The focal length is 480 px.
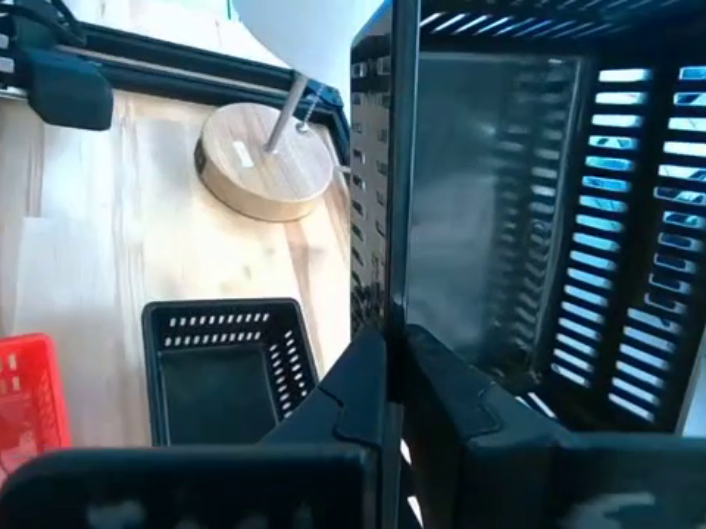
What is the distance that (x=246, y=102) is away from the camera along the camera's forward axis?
0.552 m

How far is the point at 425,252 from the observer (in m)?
0.198

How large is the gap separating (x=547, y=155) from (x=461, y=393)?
157mm

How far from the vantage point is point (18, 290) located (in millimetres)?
335

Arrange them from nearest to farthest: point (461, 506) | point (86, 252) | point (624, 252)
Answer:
point (461, 506), point (624, 252), point (86, 252)

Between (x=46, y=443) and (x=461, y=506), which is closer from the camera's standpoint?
(x=461, y=506)

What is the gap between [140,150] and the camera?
455mm

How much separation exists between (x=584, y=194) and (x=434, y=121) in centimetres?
7.3

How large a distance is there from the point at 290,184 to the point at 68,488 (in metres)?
0.457

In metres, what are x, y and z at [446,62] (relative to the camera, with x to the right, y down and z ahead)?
(0.035, -0.075, 0.178)

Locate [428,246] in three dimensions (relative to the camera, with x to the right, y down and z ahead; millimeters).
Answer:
(31, -8, 197)

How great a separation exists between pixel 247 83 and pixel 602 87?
0.462 meters

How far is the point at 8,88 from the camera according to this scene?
0.831 ft

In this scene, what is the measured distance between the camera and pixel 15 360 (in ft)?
0.907

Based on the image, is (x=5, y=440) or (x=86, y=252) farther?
(x=86, y=252)

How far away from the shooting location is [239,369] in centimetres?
37.9

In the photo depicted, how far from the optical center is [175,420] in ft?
1.101
